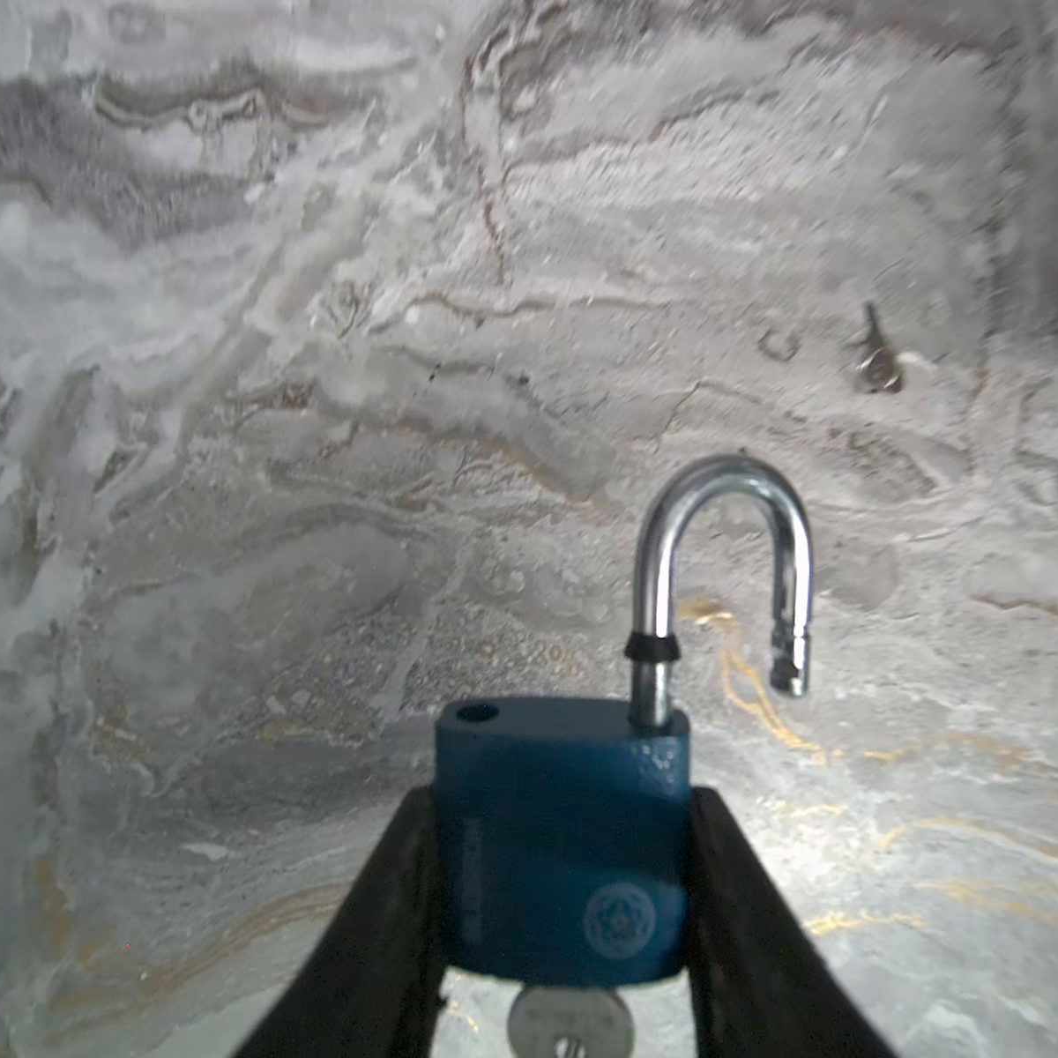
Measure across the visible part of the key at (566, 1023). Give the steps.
Real span ≈ 1.8 cm
Edge pixels: (507, 1023), (634, 1023)
Apparent span = 634 − 507 = 127 px
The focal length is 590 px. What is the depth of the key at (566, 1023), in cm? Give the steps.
Depth = focal length × real span / apparent span = 590 × 1.8 / 127 = 8.4 cm
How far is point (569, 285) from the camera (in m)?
0.200
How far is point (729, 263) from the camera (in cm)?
20.8
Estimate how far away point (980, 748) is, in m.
0.191
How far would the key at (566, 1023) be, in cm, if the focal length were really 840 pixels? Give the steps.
Depth = focal length × real span / apparent span = 840 × 1.8 / 127 = 11.9 cm
